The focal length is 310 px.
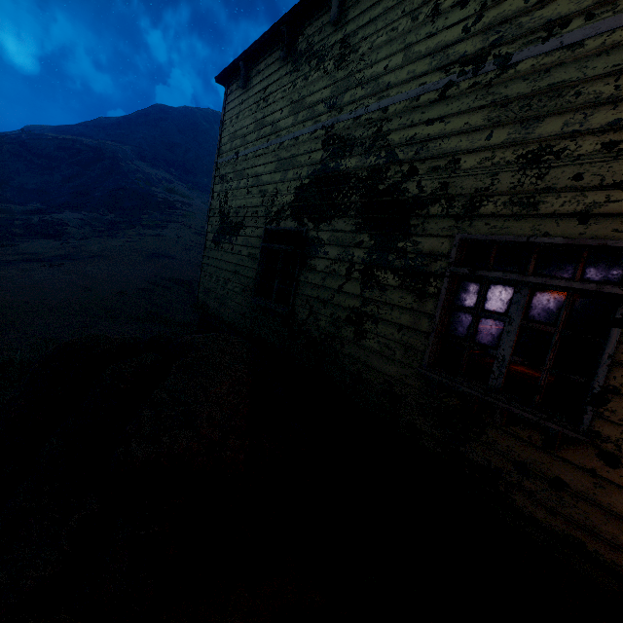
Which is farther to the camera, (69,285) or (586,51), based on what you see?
(69,285)

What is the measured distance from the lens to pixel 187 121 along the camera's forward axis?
43.9 metres

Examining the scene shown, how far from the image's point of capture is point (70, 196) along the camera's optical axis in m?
24.8

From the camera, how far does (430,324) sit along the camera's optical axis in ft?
11.2

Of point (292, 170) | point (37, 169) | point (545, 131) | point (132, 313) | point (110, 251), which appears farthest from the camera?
point (37, 169)

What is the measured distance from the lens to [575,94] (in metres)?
2.57

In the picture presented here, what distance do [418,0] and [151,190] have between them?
1134 inches

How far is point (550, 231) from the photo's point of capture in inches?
104

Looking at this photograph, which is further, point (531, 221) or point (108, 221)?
point (108, 221)

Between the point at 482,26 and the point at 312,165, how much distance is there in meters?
2.71

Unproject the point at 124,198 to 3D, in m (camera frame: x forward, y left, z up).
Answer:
(24.89, 14.97, 9.06)

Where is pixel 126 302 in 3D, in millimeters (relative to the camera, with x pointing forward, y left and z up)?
(11484, 6837, 341)

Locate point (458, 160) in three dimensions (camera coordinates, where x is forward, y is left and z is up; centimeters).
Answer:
(331, -156, 161)

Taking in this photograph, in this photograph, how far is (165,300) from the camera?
1281 centimetres

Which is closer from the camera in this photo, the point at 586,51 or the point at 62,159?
the point at 586,51

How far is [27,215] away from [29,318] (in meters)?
19.5

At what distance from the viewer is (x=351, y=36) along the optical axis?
468cm

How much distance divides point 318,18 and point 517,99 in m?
4.30

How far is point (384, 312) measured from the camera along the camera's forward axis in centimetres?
390

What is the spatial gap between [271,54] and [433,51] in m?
4.43

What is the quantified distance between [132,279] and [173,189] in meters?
18.0

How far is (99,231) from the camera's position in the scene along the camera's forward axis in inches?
796

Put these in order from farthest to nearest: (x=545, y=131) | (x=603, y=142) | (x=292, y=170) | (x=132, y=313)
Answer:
(x=132, y=313) → (x=292, y=170) → (x=545, y=131) → (x=603, y=142)
